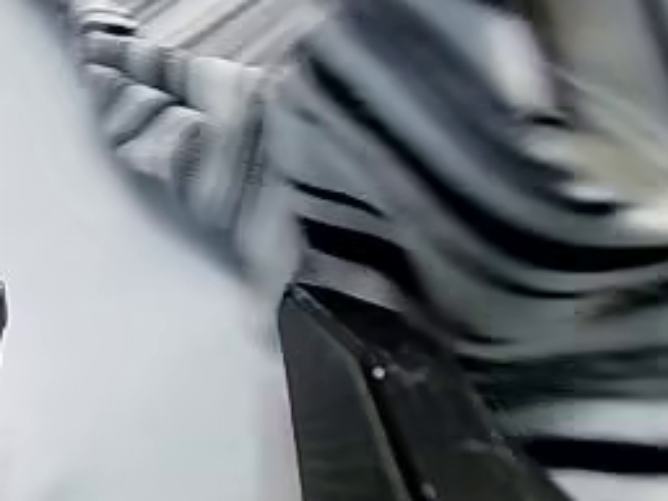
What's the range from the camera to point (x=471, y=281)?
Roughly 88 mm from the viewpoint.
the camera and point (x=123, y=68) more than 80 mm apart?
Yes
How much distance lies between point (x=123, y=68) and point (x=310, y=427), point to point?
Straight line: 111 mm.
Say whether point (x=417, y=442) sits closer to the lens than point (x=380, y=144) does.
Yes
Point (x=471, y=281) and point (x=404, y=11): distance?
Around 29 mm, point to point.
Need depth of point (x=310, y=427) from the camera.
84 mm or so.
